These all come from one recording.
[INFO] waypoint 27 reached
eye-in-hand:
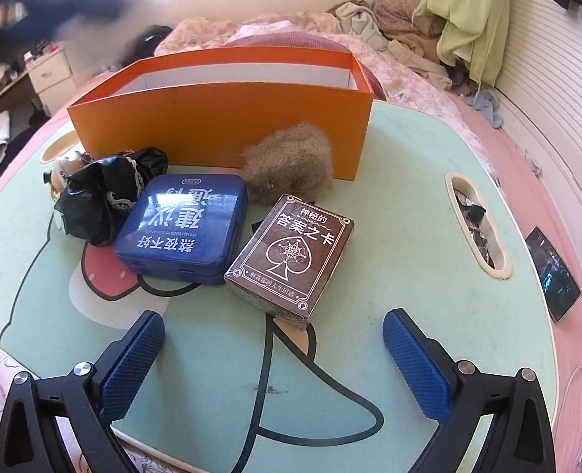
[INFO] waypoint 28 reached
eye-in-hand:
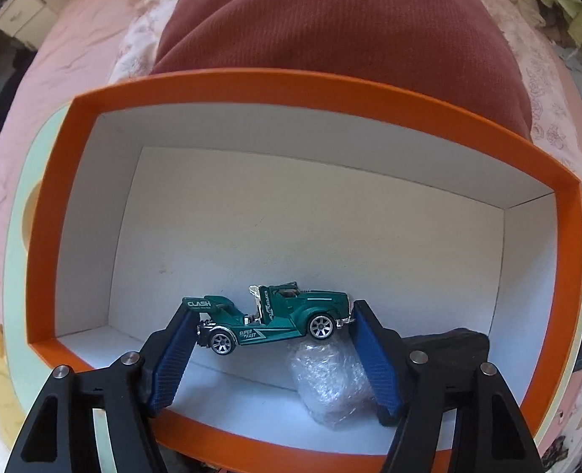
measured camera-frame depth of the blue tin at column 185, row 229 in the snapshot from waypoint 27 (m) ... 0.120
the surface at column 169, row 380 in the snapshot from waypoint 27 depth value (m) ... 0.095
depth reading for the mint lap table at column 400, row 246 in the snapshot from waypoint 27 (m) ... 0.148
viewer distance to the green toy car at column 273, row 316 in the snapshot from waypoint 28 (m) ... 0.110
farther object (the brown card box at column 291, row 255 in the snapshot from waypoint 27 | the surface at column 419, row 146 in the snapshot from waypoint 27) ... surface at column 419, row 146 in the snapshot from waypoint 27
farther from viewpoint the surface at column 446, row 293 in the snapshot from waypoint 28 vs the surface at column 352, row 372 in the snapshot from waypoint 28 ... surface at column 446, row 293 in the snapshot from waypoint 28
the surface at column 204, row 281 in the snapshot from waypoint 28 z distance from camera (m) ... 0.132
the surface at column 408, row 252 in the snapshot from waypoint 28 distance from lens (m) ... 0.126
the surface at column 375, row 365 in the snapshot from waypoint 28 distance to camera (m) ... 0.083
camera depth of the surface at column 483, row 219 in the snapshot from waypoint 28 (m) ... 0.124
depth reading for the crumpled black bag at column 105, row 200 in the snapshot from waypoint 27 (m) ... 0.126
